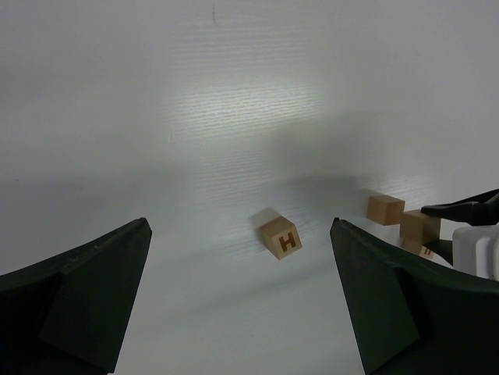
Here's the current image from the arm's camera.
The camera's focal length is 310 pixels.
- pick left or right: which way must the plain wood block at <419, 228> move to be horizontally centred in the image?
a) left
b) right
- a
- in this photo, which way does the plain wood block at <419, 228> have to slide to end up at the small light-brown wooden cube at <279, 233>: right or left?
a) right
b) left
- b
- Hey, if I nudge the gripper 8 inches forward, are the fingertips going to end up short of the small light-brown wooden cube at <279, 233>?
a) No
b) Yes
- a
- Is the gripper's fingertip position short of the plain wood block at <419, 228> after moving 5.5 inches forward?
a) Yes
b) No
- b
